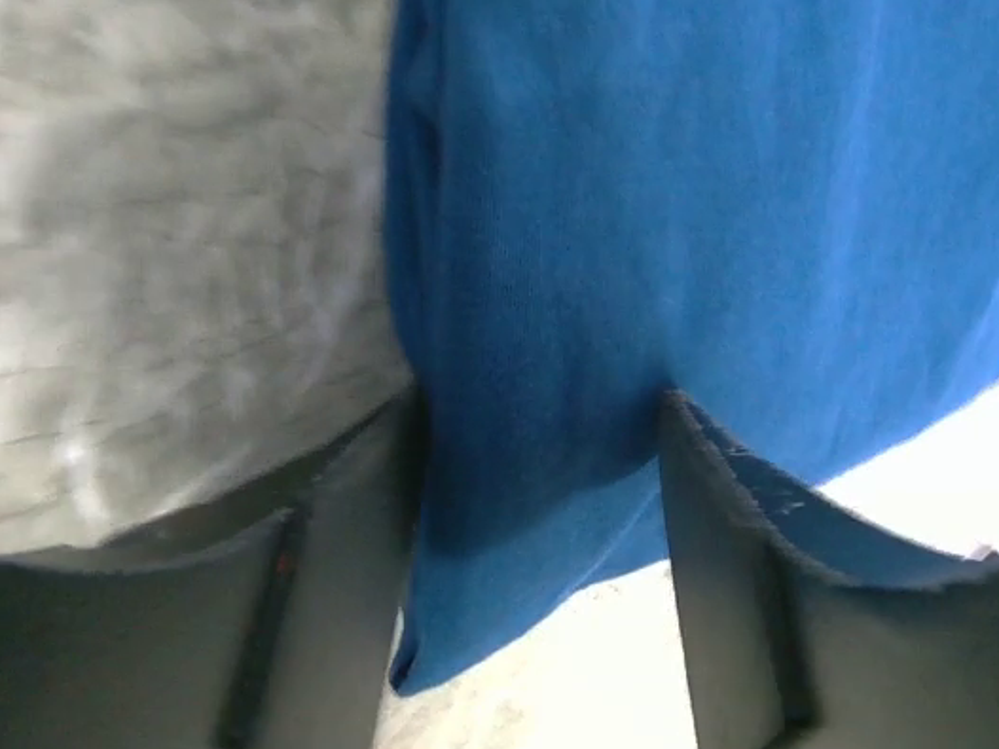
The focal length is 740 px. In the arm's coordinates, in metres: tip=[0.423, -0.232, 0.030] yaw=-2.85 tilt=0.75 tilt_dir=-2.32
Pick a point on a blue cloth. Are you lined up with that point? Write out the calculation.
Blue cloth: at (747, 126)
Spot straight below the gripper: (540, 403)
Error right in the picture ≈ 0.046 m
Error up in the picture ≈ 0.050 m
Picture right, in the arm's axes = (cos(yaw), sin(yaw)) = (cos(-2.85), sin(-2.85)) = (-0.958, -0.287)
Picture up, in the arm's axes = (-sin(yaw), cos(yaw)) = (0.287, -0.958)
Move = error right × picture right + error up × picture up = 0.046 × (-0.958, -0.287) + 0.050 × (0.287, -0.958) = (-0.030, -0.061) m
New position = tip + move = (0.423, -0.232) + (-0.030, -0.061) = (0.393, -0.293) m
Distance to move = √((-0.030)² + (-0.061)²) = 0.068 m
Lined up (within 0.02 m)? 0.068 ≥ 0.02, so no
